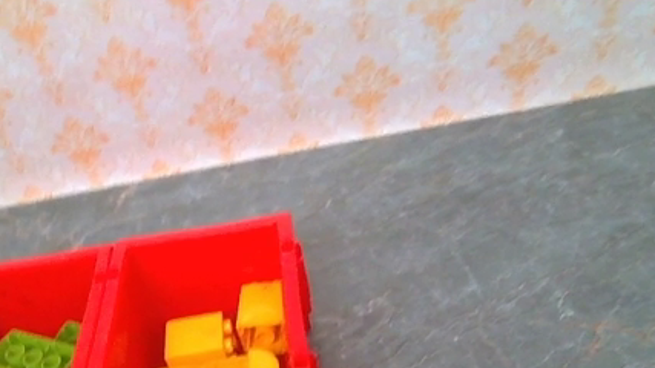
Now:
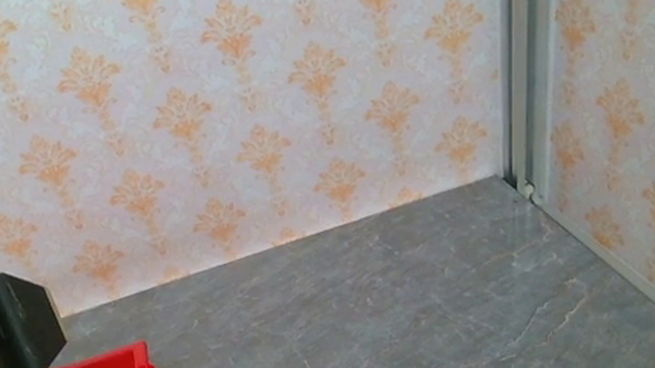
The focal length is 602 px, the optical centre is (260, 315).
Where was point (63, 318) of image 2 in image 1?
[168, 176]
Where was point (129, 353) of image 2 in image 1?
[271, 225]
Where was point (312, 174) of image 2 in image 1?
[492, 41]
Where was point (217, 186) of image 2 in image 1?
[374, 41]
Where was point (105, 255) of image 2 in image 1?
[227, 109]
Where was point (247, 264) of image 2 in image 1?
[393, 143]
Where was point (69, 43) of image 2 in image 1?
out of view
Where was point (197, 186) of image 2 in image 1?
[351, 37]
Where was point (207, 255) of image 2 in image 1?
[343, 126]
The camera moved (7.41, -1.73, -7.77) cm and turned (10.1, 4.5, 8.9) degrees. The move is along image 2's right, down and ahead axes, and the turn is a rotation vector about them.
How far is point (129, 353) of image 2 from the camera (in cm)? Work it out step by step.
In image 1: (271, 225)
Lens distortion: small
Without the rotation = (271, 225) rotated by (-10.1, -4.5, -8.9) degrees = (218, 334)
Shift in x = 218 - 129 = 89 px
Pixels from centre = 218 - 260 = -42 px
Depth = (focal length * move right - pixels from centre * move ahead) / shift = (602 * 7.41 - (-42) * (-7.77)) / 89 = (4460.82 - 326.34) / 89 = 4134.48 / 89 = 46.5 cm
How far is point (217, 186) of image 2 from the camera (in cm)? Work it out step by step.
In image 1: (374, 41)
Lens distortion: small
Without the rotation = (374, 41) rotated by (-10.1, -4.5, -8.9) degrees = (288, 153)
Shift in x = 288 - 217 = 71 px
Pixels from centre = 288 - 260 = 28 px
Depth = (focal length * move right - pixels from centre * move ahead) / shift = (602 * 7.41 - 28 * (-7.77)) / 71 = (4460.82 - (-217.56)) / 71 = 4678.38 / 71 = 65.9 cm
